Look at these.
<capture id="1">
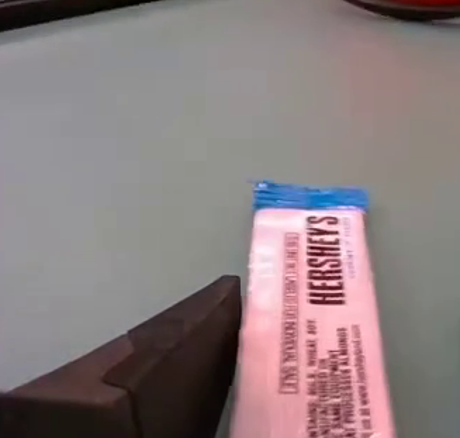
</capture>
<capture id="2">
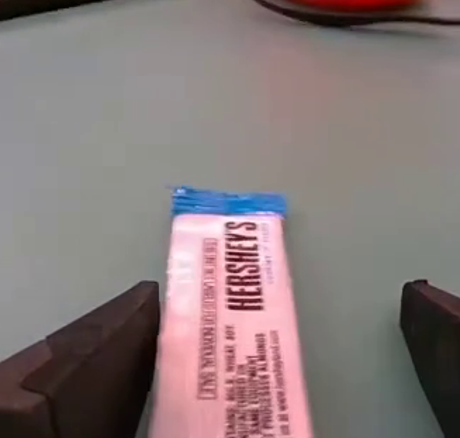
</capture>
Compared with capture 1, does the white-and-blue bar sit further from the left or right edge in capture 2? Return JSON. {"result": "right"}
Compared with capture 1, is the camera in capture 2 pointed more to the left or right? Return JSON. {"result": "right"}
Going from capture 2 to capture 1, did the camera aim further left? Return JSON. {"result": "yes"}
